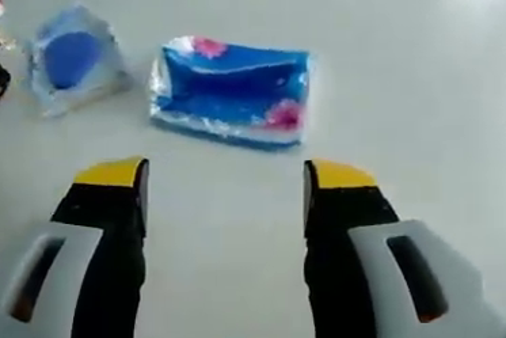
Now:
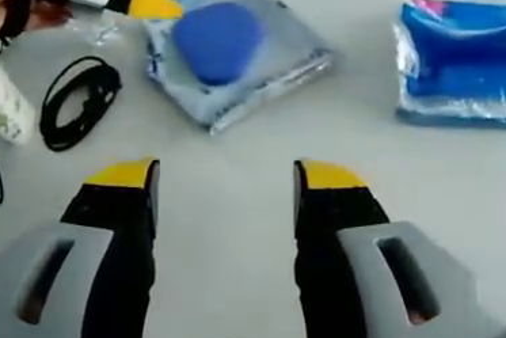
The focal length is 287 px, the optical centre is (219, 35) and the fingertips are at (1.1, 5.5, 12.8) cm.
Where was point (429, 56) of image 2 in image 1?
[183, 84]
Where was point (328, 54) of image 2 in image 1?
[126, 76]
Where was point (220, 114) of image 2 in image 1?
[55, 107]
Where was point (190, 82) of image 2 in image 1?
[47, 85]
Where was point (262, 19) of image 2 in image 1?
[99, 47]
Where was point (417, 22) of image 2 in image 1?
[171, 59]
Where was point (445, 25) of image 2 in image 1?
[194, 63]
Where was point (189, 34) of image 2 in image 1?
[53, 52]
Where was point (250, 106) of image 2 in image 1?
[70, 105]
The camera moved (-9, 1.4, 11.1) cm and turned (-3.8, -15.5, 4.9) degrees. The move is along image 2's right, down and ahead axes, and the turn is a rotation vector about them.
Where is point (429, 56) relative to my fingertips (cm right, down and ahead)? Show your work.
Same point in image 1: (183, 84)
Lens distortion: too large to triangulate
Estimated depth ≈ 14.2 cm
Right of the camera ≈ 12.9 cm
Down from the camera ≈ 1.3 cm
Offset = (right, down, depth) - fingertips = (12.9, 1.3, 14.2) - (1.1, 5.5, 12.8) = (11.8, -4.2, 1.4) cm
Between the fingers? no
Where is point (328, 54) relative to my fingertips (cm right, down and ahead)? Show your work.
Same point in image 1: (126, 76)
Lens distortion: too large to triangulate
Estimated depth ≈ 18.6 cm
Right of the camera ≈ 7.5 cm
Down from the camera ≈ 1.3 cm
Offset = (right, down, depth) - fingertips = (7.5, 1.3, 18.6) - (1.1, 5.5, 12.8) = (6.4, -4.2, 5.8) cm
Between the fingers? no
